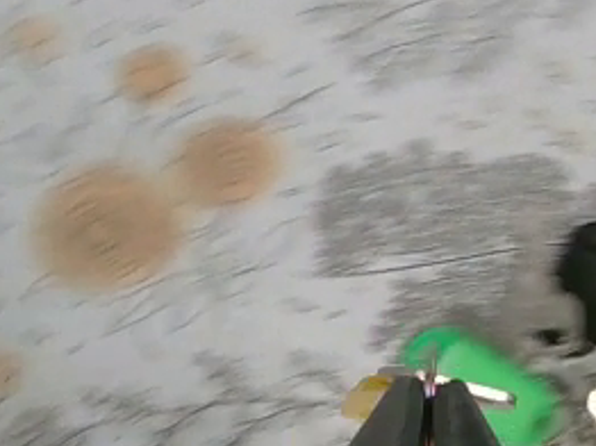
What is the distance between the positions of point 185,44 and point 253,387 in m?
0.116

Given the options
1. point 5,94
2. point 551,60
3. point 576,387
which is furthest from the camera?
point 551,60

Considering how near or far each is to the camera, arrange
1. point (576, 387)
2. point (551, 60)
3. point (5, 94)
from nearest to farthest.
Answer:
point (576, 387), point (5, 94), point (551, 60)

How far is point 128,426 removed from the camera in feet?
0.798

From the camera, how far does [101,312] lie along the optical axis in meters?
0.257

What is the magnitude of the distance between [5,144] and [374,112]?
11.1 cm

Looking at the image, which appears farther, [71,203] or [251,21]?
[251,21]

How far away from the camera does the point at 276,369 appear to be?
253 mm

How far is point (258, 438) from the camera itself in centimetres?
24.4

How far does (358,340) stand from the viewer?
0.848 ft

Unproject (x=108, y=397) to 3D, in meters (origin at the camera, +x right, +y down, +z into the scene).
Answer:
(-0.050, 0.047, 0.246)

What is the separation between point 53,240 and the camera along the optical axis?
0.265m

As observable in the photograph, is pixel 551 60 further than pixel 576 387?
Yes

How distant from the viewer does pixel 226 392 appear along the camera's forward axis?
0.817 feet

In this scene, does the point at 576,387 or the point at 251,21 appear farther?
the point at 251,21

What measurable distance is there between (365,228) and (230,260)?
42mm

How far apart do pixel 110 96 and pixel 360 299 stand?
99 mm

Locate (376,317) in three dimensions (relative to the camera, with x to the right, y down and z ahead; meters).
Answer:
(0.023, 0.028, 0.262)

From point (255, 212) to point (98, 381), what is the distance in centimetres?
6.7

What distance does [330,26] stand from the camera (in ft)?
1.007

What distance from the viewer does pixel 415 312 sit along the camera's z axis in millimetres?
263

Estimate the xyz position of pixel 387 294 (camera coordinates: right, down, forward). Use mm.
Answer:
(27, 22, 265)

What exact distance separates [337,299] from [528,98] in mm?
101
